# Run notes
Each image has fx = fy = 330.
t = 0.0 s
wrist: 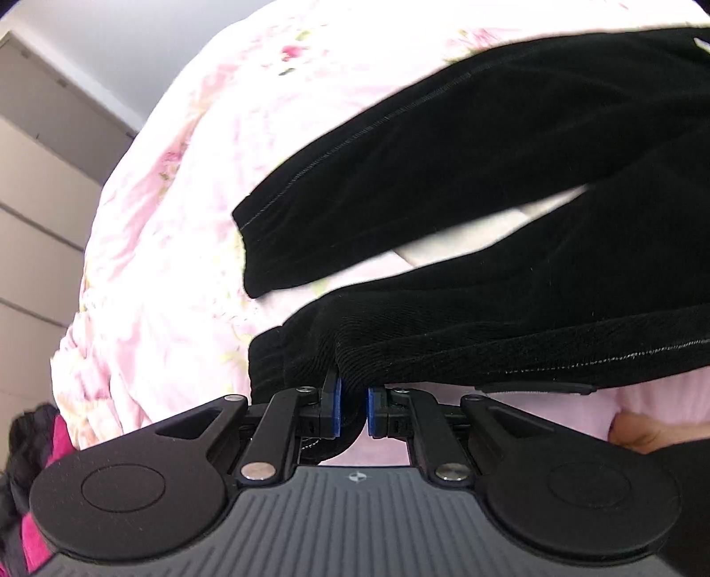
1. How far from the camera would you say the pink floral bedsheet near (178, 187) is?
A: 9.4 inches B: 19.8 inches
B: 19.8 inches
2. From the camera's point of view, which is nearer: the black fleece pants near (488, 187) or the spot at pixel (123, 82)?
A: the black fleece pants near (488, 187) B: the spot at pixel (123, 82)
A: the black fleece pants near (488, 187)
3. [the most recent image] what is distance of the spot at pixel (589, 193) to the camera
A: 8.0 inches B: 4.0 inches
A: 8.0 inches
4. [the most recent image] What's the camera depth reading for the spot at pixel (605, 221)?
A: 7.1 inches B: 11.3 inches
A: 7.1 inches
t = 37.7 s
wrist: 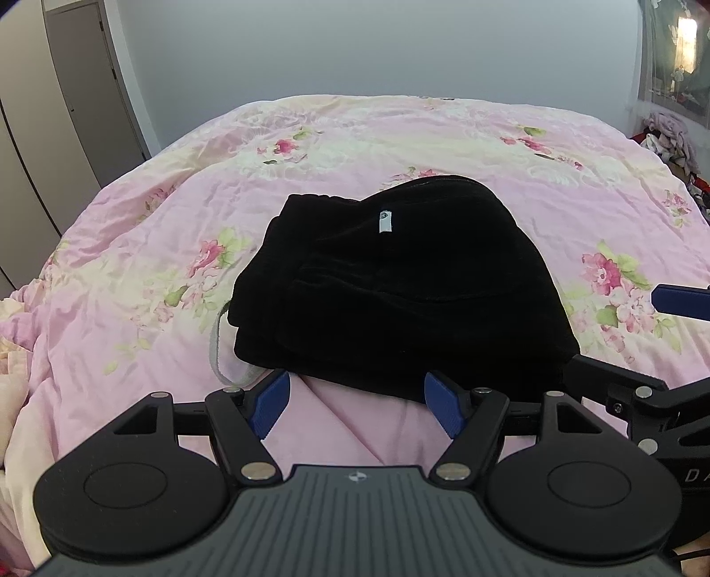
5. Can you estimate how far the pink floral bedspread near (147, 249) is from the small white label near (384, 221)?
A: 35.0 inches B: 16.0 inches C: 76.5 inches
B: 16.0 inches
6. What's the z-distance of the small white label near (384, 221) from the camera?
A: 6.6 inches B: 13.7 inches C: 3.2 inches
B: 13.7 inches
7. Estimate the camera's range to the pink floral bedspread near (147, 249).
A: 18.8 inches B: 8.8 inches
A: 18.8 inches
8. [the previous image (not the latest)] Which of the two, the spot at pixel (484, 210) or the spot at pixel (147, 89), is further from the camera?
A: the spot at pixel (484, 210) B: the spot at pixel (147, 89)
B: the spot at pixel (147, 89)
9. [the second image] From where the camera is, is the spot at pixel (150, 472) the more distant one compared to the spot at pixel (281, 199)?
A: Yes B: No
B: No
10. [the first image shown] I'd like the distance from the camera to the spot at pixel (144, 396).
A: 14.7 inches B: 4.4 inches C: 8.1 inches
A: 14.7 inches
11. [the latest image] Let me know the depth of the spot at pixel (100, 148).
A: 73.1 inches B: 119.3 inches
A: 73.1 inches
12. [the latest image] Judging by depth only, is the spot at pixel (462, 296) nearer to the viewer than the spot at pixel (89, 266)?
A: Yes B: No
A: Yes
